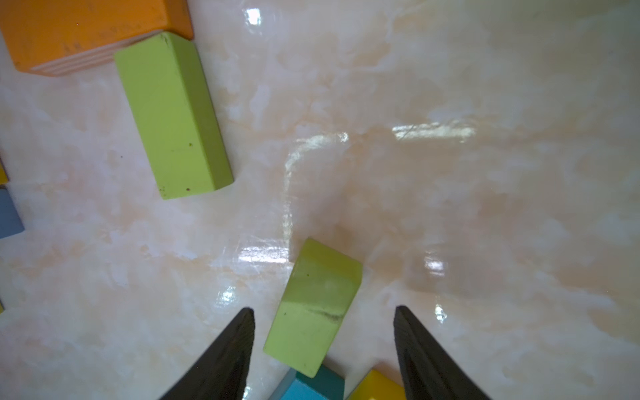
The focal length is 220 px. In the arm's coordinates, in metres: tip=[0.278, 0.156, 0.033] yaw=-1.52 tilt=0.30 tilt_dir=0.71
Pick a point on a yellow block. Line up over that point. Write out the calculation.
Yellow block: at (376, 388)
Where the gripper would land: (323, 311)
Gap right in the picture ≈ 0.027 m
Gap up in the picture ≈ -0.047 m
Picture right, in the arm's axes = (cos(yaw), sin(yaw)) = (cos(-1.52), sin(-1.52)) = (0.051, -0.999)
Picture up, in the arm's axes = (-sin(yaw), cos(yaw)) = (0.999, 0.051)
Move = gap right × picture right + gap up × picture up = 0.027 × (0.051, -0.999) + (-0.047) × (0.999, 0.051) = (-0.046, -0.029) m
Goal = tip + move = (0.278, 0.156) + (-0.046, -0.029) = (0.232, 0.127) m
Length of the move = √((-0.046)² + (-0.029)²) = 0.054 m
Already lined up (within 0.02 m)? 0.054 ≥ 0.02, so no
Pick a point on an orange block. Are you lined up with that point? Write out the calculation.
Orange block: at (63, 36)
Where the gripper would land: (323, 311)
Gap right in the picture ≈ -0.117 m
Gap up in the picture ≈ 0.112 m
Picture right, in the arm's axes = (cos(yaw), sin(yaw)) = (cos(-1.52), sin(-1.52)) = (0.051, -0.999)
Picture up, in the arm's axes = (-sin(yaw), cos(yaw)) = (0.999, 0.051)
Move = gap right × picture right + gap up × picture up = -0.117 × (0.051, -0.999) + 0.112 × (0.999, 0.051) = (0.106, 0.123) m
Goal = tip + move = (0.278, 0.156) + (0.106, 0.123) = (0.384, 0.279) m
Length of the move = √(0.106² + 0.123²) = 0.162 m
Lined up (within 0.02 m)? 0.162 ≥ 0.02, so no
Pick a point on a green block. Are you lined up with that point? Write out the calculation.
Green block: at (161, 72)
Where the gripper would land: (323, 311)
Gap right in the picture ≈ -0.069 m
Gap up in the picture ≈ 0.096 m
Picture right, in the arm's axes = (cos(yaw), sin(yaw)) = (cos(-1.52), sin(-1.52)) = (0.051, -0.999)
Picture up, in the arm's axes = (-sin(yaw), cos(yaw)) = (0.999, 0.051)
Move = gap right × picture right + gap up × picture up = -0.069 × (0.051, -0.999) + 0.096 × (0.999, 0.051) = (0.092, 0.074) m
Goal = tip + move = (0.278, 0.156) + (0.092, 0.074) = (0.370, 0.230) m
Length of the move = √(0.092² + 0.074²) = 0.118 m
Lined up (within 0.02 m)? 0.118 ≥ 0.02, so no
